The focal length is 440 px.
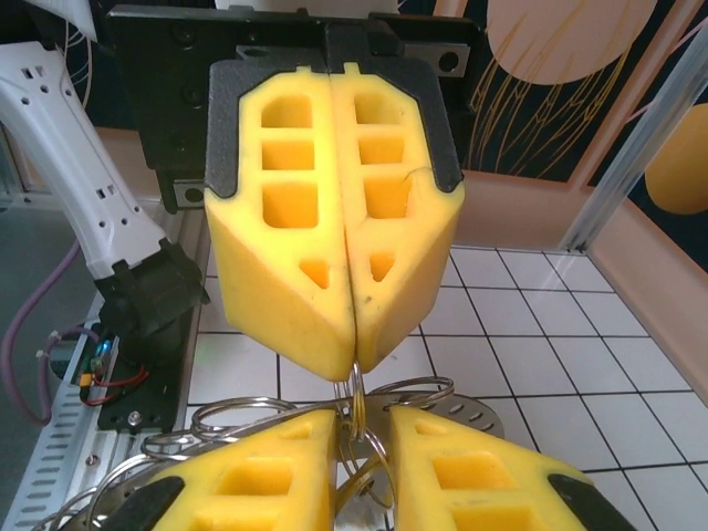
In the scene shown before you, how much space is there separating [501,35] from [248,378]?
0.586m

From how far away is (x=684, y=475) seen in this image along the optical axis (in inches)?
20.72

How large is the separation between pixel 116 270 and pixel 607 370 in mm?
648

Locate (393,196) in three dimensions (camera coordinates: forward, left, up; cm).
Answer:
(9.0, -0.8, 1.5)

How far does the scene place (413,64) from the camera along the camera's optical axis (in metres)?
0.104

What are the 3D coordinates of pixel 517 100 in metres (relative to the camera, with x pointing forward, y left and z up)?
(0.698, -0.263, 0.273)

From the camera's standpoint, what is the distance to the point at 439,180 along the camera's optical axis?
8.9 cm

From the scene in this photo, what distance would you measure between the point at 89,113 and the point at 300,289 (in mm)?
691

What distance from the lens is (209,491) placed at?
6.1cm

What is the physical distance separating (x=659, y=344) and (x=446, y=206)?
789mm

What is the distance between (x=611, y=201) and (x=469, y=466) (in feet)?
3.018

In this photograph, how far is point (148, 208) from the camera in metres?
0.689

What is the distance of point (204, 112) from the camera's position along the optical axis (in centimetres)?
12.4

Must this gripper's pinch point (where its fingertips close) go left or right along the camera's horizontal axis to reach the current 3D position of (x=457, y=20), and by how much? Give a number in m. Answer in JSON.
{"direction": "right", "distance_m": 0.029}

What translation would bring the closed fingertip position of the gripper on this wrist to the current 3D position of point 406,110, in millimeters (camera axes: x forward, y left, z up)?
(4, -10, 70)

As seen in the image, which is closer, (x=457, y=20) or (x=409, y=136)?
(x=409, y=136)

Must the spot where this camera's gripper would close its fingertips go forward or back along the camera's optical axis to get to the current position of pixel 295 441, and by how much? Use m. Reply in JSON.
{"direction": "back", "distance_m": 0.018}

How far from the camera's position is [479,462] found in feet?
0.231

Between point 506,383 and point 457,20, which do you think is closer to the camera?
point 457,20

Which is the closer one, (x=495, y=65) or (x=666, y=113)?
(x=495, y=65)

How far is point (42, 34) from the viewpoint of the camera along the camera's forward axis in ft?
1.176

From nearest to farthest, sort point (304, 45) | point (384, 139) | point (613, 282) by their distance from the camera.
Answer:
point (384, 139) → point (304, 45) → point (613, 282)

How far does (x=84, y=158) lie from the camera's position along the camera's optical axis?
376 millimetres

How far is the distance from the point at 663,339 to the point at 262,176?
83.8 centimetres

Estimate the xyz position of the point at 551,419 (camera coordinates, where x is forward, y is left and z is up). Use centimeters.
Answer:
(54.7, -24.9, -18.9)

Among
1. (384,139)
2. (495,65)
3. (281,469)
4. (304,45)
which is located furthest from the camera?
(495,65)

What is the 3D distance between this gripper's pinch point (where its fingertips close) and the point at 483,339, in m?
0.570
